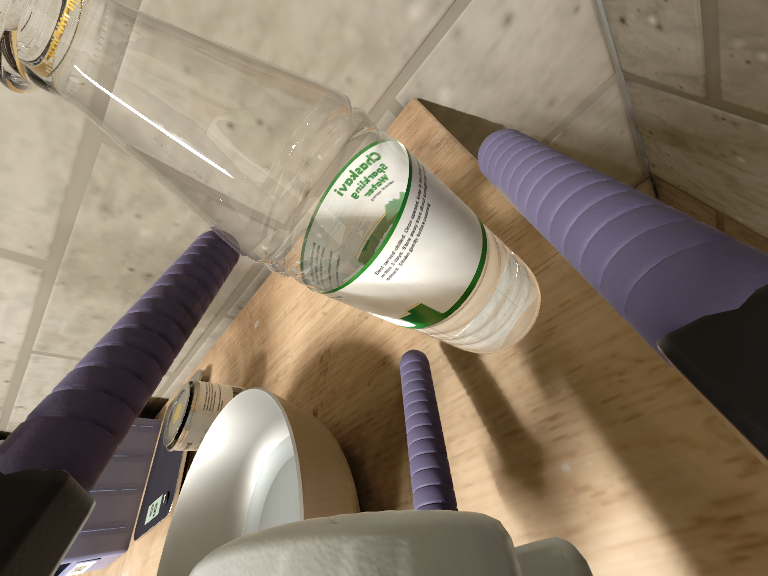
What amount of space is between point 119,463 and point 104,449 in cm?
75.7

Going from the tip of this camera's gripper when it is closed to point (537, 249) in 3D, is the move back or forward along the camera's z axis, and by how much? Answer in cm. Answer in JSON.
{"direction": "forward", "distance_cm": 3.6}

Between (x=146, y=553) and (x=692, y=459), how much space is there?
0.677 meters

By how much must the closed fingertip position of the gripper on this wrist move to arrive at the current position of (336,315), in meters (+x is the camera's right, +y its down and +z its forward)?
(-0.045, 0.039, 0.168)

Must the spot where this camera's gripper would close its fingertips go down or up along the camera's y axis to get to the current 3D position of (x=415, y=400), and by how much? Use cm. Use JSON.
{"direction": "down", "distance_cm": 6.6}

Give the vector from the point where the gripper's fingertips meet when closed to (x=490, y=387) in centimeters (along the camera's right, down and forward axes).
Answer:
(6.3, 6.6, 2.7)

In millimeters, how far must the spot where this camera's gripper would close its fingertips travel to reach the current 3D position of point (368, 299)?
34

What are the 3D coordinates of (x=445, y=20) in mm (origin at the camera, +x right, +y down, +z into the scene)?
(65, -282, 318)

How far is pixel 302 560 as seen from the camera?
33mm

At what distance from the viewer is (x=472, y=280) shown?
120mm

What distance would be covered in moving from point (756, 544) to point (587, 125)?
0.506 m

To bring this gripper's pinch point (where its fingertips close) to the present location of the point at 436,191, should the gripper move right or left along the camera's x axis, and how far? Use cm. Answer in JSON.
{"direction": "right", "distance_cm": 2.2}

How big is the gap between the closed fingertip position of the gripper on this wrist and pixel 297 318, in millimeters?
256

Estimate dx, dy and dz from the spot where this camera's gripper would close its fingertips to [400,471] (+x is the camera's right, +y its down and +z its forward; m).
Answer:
(0.014, 0.127, 0.049)

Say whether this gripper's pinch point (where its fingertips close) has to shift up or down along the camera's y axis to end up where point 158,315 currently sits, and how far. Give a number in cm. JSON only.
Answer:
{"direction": "down", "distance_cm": 1.9}

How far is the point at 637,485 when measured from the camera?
114mm

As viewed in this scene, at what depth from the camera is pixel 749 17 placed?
22.7 cm

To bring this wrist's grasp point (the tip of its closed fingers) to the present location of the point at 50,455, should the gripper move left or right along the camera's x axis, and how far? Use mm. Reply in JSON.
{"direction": "left", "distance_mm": 56}

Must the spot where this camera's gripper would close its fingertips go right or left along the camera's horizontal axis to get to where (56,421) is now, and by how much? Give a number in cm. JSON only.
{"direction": "left", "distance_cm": 5.9}

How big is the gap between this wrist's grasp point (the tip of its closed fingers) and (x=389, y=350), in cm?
11.2
